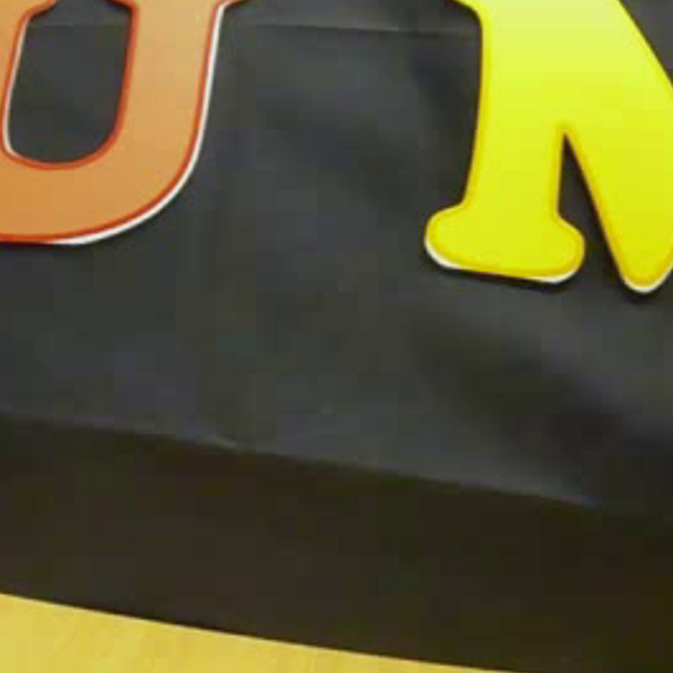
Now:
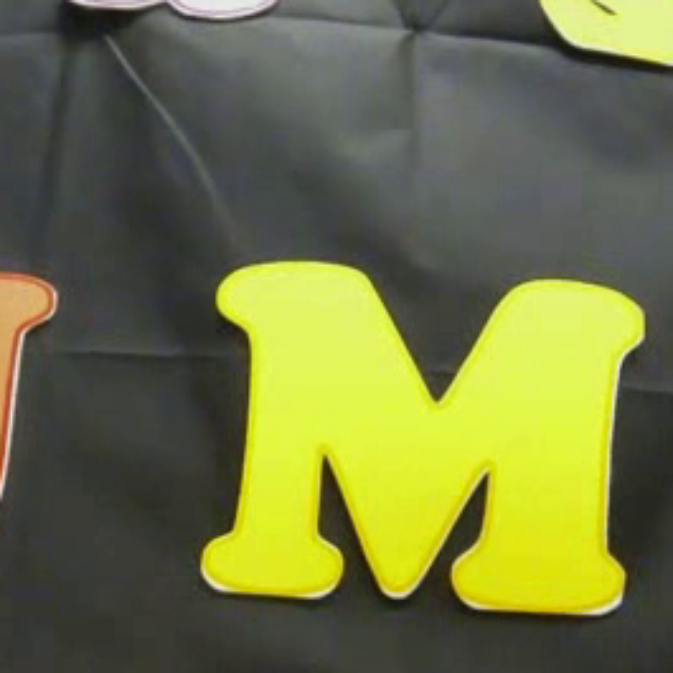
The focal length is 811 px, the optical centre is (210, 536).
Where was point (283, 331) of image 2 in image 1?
[514, 13]
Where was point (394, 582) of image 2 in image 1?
[639, 274]
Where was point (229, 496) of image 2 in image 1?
[459, 166]
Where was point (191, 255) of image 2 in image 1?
out of view
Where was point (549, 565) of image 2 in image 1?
out of view
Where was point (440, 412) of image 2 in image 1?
out of view
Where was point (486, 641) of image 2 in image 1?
out of view
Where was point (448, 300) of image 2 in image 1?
out of view
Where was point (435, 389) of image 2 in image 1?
out of view
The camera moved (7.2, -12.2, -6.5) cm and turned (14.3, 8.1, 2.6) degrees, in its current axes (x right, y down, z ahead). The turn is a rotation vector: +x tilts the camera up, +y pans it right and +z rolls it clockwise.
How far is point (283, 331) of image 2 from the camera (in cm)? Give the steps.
Same point in image 1: (514, 13)
Lens distortion: too large to triangulate
Depth: about 61.5 cm
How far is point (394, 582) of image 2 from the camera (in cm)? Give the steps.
Same point in image 1: (639, 274)
Lens distortion: too large to triangulate
Depth: about 62.7 cm
